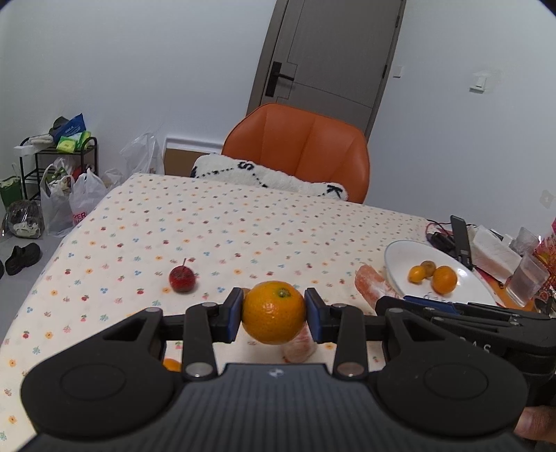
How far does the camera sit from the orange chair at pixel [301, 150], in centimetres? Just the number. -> 83.5
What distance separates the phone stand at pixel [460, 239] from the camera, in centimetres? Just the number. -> 44.2
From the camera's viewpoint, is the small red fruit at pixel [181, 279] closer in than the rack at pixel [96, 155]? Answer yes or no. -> Yes
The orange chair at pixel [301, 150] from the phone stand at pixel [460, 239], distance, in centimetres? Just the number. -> 57.3
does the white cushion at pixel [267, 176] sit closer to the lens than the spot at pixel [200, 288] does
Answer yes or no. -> No
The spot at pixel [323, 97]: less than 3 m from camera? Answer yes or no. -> Yes
